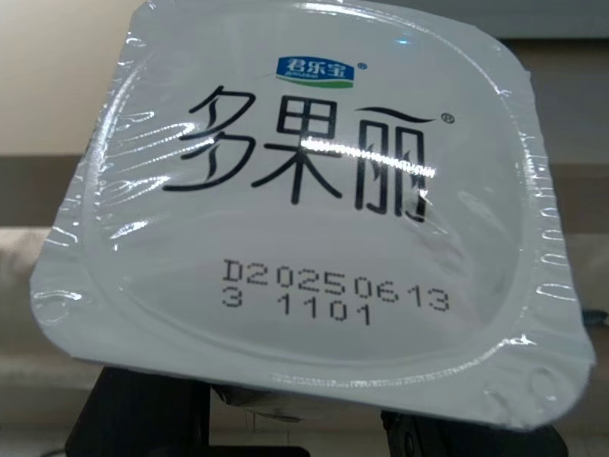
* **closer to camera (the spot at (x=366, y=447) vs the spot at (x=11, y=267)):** the spot at (x=11, y=267)
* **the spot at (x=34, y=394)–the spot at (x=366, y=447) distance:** 70.3 cm
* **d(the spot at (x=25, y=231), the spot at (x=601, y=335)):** 90.5 cm
